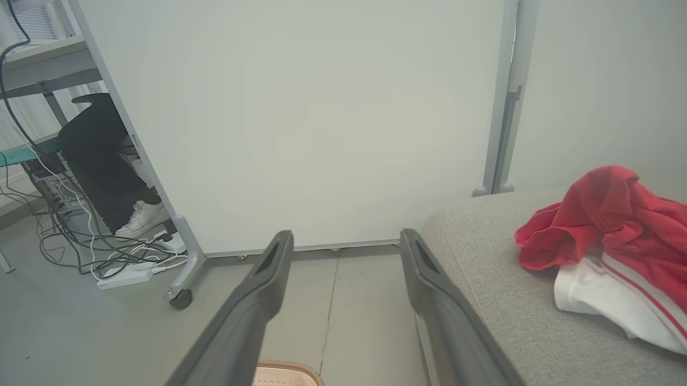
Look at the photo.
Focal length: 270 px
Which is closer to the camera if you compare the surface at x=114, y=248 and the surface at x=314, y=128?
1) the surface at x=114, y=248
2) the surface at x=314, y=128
2
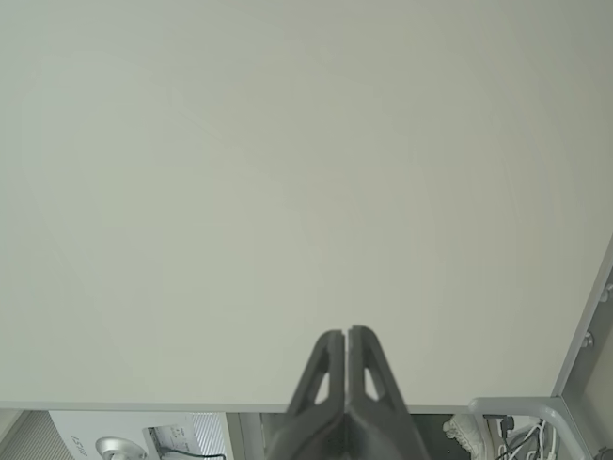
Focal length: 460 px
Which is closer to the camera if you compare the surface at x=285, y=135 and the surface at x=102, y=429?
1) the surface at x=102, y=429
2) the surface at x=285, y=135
2
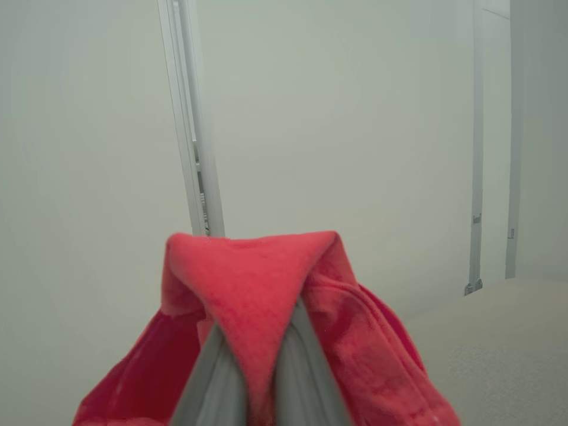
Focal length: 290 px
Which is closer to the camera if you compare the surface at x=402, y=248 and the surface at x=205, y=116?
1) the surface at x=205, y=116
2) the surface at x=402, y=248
1
